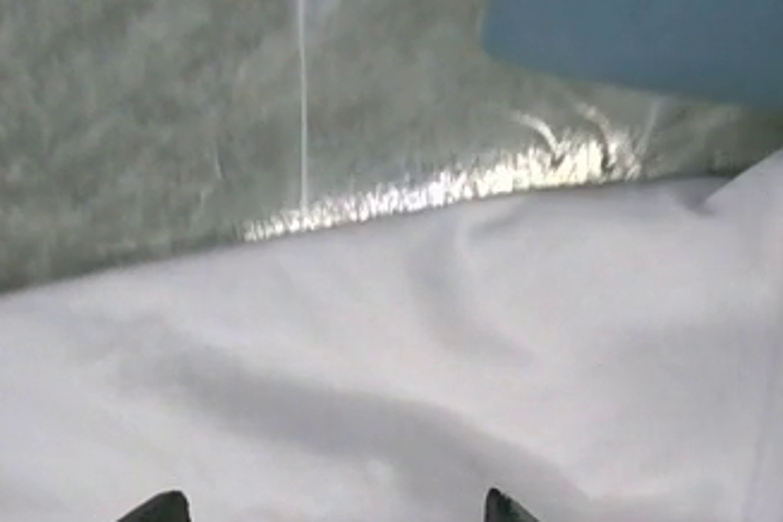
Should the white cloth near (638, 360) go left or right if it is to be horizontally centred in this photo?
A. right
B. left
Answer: B
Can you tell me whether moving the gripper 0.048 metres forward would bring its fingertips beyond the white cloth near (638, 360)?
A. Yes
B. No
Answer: B
